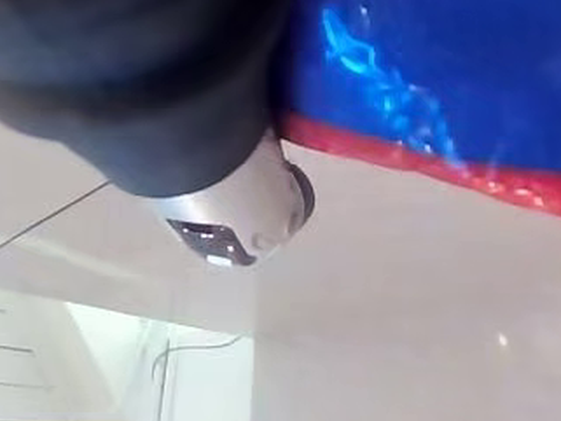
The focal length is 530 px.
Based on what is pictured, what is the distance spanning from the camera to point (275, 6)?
0.079 meters

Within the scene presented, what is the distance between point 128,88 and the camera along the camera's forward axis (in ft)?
0.265

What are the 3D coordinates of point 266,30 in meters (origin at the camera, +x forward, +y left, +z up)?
(0.081, 0.002, 0.029)

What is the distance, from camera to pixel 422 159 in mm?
101

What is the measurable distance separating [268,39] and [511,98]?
47 millimetres

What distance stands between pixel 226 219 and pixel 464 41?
0.197 ft

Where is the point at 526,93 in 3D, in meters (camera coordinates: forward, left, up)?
(0.094, -0.045, 0.021)

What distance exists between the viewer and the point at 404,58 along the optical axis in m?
0.097

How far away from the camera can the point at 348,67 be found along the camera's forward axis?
8.8cm

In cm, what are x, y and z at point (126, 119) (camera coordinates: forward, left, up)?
(8.4, 2.5, 1.5)

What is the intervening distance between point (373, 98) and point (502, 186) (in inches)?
1.23

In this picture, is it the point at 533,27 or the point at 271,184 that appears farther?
the point at 271,184

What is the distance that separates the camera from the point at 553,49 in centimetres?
8.9

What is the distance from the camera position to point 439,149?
0.338 ft

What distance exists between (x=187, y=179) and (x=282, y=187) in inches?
0.98

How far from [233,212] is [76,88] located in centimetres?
4.4

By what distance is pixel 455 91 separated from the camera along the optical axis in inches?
3.91

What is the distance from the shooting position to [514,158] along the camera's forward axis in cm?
9.5
